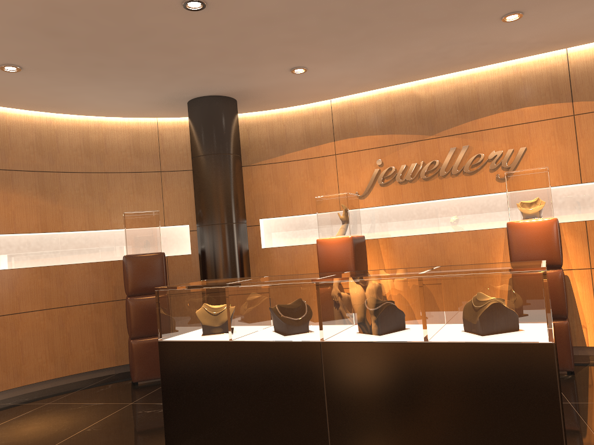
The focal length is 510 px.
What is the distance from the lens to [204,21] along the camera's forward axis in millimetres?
4164

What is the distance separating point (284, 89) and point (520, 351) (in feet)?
14.4

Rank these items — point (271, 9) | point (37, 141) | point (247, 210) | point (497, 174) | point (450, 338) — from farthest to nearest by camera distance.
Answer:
1. point (247, 210)
2. point (37, 141)
3. point (497, 174)
4. point (271, 9)
5. point (450, 338)

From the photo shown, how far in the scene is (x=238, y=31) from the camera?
4.42m

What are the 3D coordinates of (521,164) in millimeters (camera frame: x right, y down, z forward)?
(2534, -657, 5799)

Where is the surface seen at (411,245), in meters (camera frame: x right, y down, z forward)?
(1.41, 0.28, 6.34)

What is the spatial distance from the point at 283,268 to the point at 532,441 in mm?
4651

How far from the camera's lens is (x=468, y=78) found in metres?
6.06

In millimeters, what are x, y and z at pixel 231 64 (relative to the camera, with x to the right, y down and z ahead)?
(-655, -1592, 5162)

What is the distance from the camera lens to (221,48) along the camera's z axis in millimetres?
4746

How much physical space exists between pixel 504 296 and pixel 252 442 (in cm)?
181

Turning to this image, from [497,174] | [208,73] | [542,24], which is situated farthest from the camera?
[497,174]

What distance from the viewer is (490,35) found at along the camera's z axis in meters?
4.97

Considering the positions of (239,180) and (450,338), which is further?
(239,180)

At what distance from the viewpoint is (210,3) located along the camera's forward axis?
3.87 metres

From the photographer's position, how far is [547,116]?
5.69 meters

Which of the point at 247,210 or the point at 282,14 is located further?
the point at 247,210

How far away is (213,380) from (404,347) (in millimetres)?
1321

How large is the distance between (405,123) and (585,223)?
232cm

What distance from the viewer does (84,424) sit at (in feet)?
15.1

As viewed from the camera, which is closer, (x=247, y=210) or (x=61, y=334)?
(x=61, y=334)

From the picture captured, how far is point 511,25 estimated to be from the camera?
477 centimetres

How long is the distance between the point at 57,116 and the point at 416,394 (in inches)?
221
